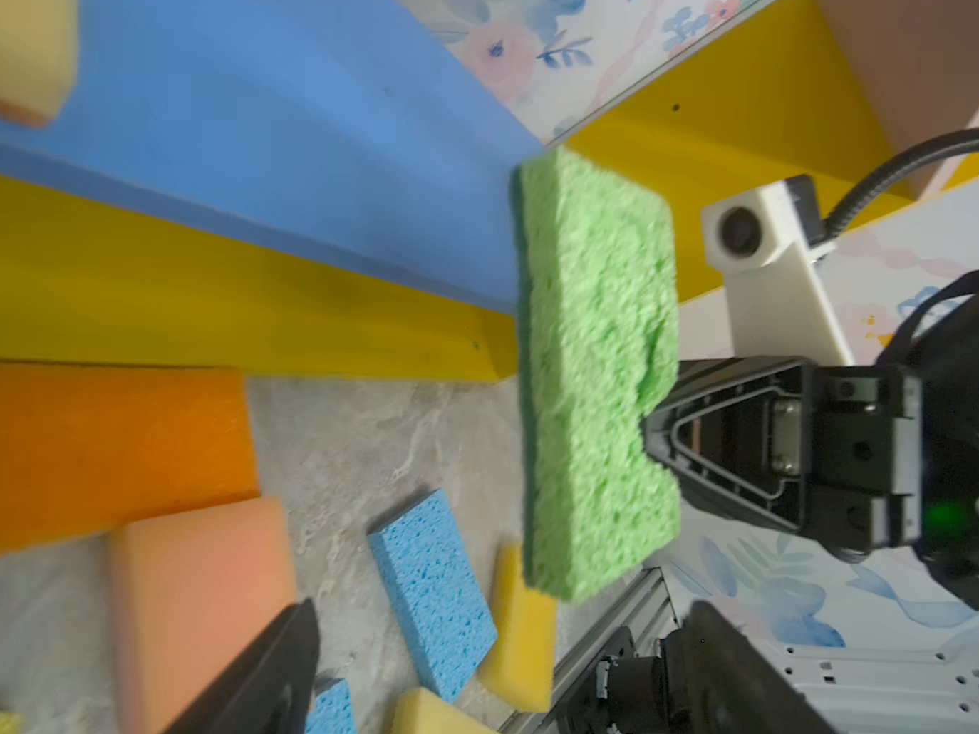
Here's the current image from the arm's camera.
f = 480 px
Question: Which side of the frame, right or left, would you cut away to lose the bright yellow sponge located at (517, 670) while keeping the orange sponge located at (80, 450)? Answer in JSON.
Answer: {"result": "right"}

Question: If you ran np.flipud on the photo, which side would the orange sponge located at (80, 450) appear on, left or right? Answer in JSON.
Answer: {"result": "left"}

